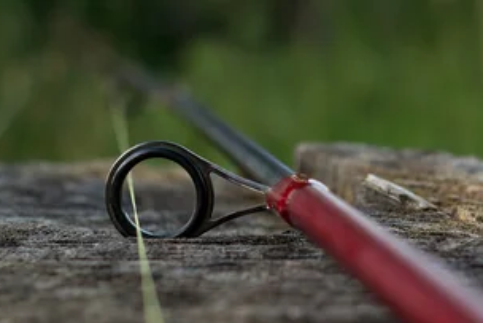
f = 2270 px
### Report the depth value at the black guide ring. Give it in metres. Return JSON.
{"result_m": 0.564}

